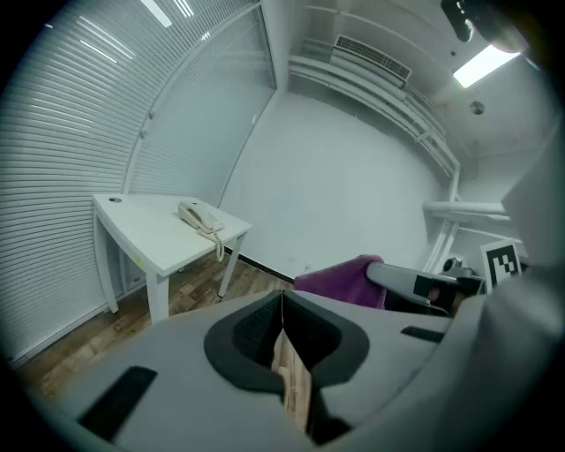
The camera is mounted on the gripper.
Question: For this image, is the surface at (199, 274) less than 0.72 m away from the camera? Format: JSON
Answer: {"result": false}

Question: how far away is the surface at (247, 263) from the camera in this shot
Measure in meters. Format: JSON
Answer: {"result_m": 1.90}

Question: What's the as-the-crow-flies distance from the surface at (214, 267) to the surface at (332, 207) in meters? Format: JSON
Answer: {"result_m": 1.68}

